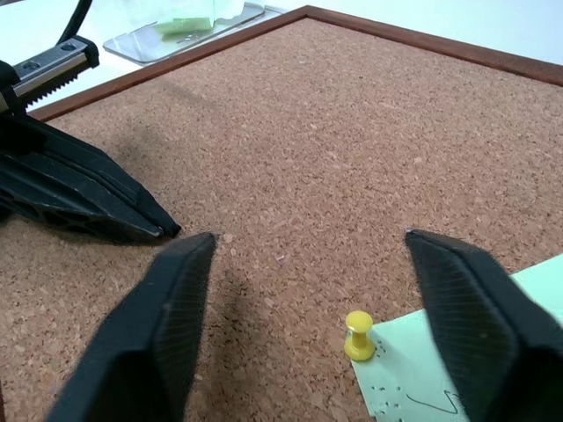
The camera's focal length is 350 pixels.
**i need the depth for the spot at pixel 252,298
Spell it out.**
Eleven centimetres

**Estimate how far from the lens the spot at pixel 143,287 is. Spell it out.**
Seven centimetres

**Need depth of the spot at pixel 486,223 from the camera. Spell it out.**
Twelve centimetres

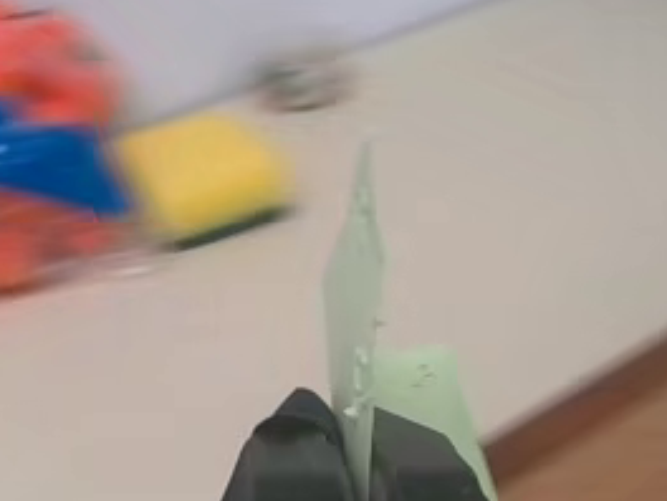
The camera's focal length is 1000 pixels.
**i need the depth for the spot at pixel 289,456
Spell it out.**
Eight centimetres

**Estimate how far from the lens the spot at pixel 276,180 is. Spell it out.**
Fifty-one centimetres

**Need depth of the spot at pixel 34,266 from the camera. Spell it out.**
Forty-six centimetres

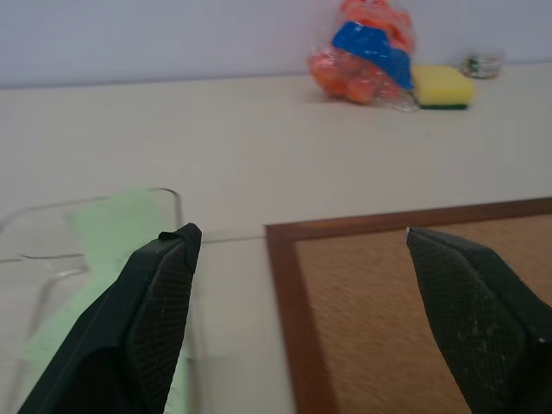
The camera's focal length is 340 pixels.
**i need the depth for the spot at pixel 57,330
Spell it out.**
Twenty centimetres

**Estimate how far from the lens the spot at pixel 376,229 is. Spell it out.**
Twenty-five centimetres

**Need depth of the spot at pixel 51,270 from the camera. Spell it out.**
Twenty-four centimetres

